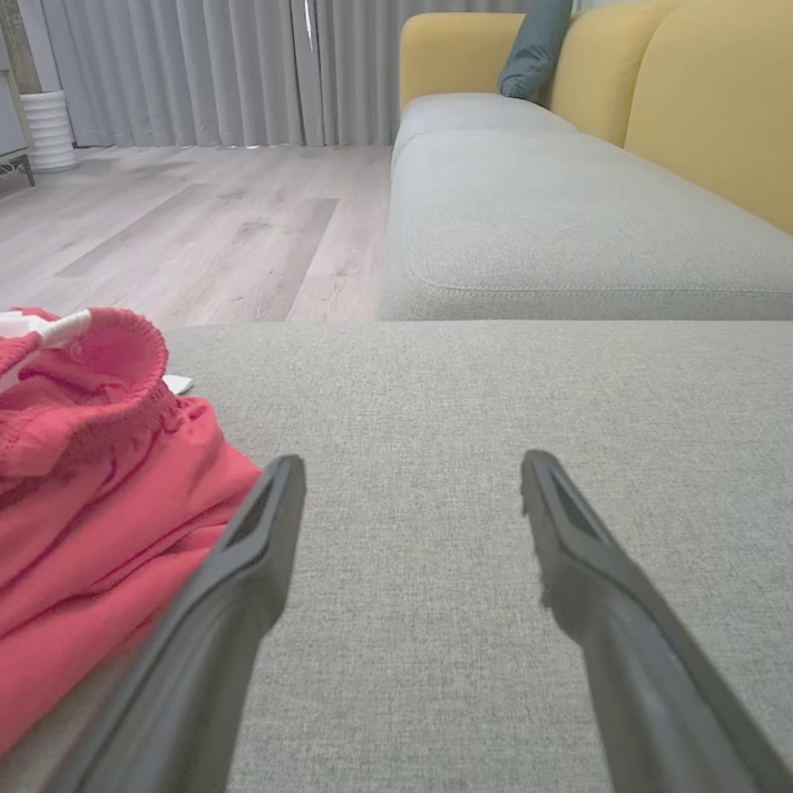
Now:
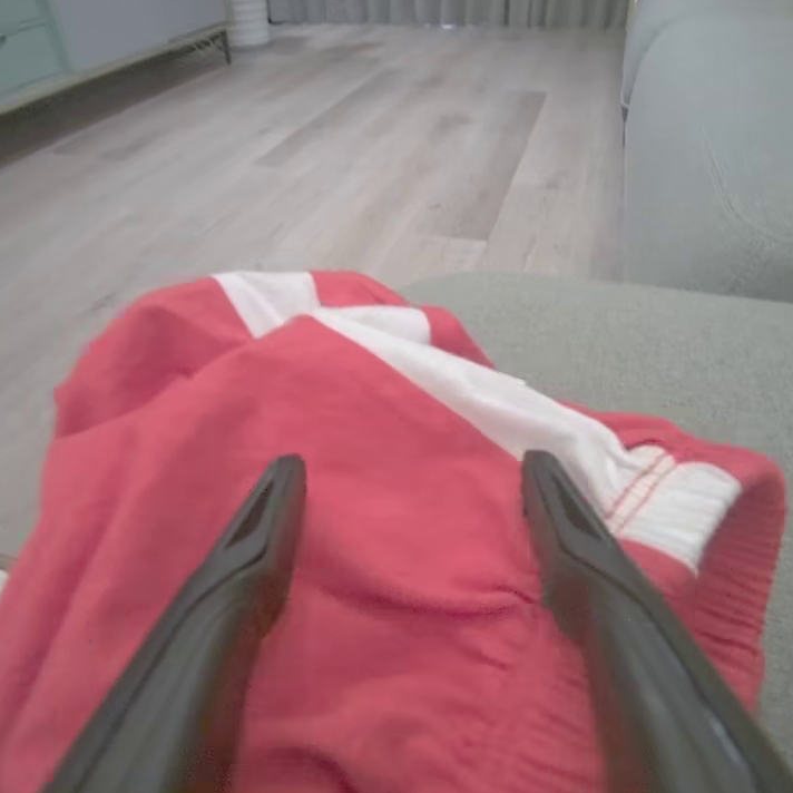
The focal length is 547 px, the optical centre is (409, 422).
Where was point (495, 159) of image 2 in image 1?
[291, 256]
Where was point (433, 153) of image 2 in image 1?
[236, 254]
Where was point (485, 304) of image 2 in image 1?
[186, 341]
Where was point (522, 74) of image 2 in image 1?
[318, 184]
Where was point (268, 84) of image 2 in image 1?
[74, 202]
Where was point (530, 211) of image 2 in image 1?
[321, 295]
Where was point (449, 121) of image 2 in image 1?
[250, 227]
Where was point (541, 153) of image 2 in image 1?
[332, 248]
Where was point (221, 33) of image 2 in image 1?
[22, 158]
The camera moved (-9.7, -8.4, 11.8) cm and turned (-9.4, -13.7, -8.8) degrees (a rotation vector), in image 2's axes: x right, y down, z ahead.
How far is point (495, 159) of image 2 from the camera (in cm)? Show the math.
In image 1: (291, 256)
Lens distortion: small
Corrected for the turn = (291, 256) rotated by (9.4, 13.7, 8.8) degrees = (455, 149)
Shift in x = 455 - 495 = -40 px
Pixels from centre = 455 - 409 = 46 px
Depth = (focal length × move right - pixels from centre × move ahead) / shift = (547 × (-9.7) - 46 × 11.8) / (-40) = (-5305.9 - 542.8) / (-40) = -5848.7 / (-40) = 146.2 cm
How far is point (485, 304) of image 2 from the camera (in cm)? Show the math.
In image 1: (186, 341)
Lens distortion: small
Corrected for the turn = (186, 341) rotated by (9.4, 13.7, 8.8) degrees = (342, 231)
Shift in x = 342 - 485 = -143 px
Pixels from centre = 342 - 409 = -67 px
Depth = (focal length × move right - pixels from centre × move ahead) / shift = (547 × (-9.7) - (-67) × 11.8) / (-143) = (-5305.9 - (-790.6)) / (-143) = -4515.3 / (-143) = 31.6 cm
